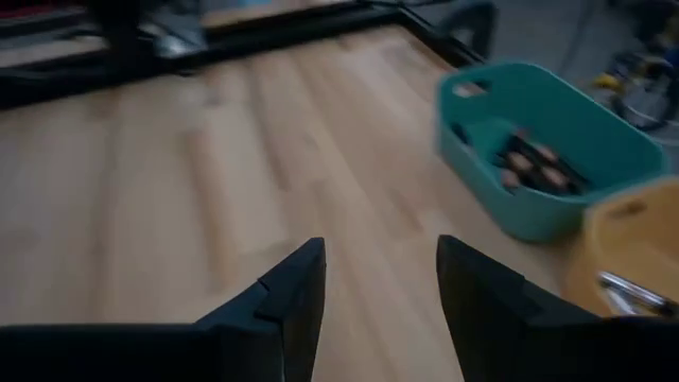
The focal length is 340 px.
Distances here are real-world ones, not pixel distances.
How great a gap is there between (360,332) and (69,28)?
636mm

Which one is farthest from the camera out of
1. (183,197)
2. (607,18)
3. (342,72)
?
(607,18)

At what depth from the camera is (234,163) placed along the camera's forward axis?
31.8 centimetres

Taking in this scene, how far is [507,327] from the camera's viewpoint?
0.210 ft

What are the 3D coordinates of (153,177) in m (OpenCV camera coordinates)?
(-0.171, -0.014, 0.310)

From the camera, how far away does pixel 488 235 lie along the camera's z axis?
25.4 centimetres

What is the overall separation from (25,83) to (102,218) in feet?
0.791

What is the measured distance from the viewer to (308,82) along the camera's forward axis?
40.6cm

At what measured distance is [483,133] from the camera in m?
0.324

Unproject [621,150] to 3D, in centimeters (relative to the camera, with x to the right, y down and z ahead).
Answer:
(19.6, -3.0, 24.1)

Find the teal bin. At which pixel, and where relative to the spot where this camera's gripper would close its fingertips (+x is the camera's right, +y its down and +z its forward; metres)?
(552,159), offset (0.163, -0.046, 0.175)

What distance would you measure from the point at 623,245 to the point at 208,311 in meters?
0.280

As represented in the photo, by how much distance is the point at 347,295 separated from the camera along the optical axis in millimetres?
228

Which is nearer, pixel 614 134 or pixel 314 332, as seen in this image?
pixel 314 332

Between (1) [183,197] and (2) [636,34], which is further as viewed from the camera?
(2) [636,34]

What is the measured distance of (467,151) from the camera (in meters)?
0.260

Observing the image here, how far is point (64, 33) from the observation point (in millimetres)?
509

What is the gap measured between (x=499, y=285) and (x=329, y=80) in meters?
0.372
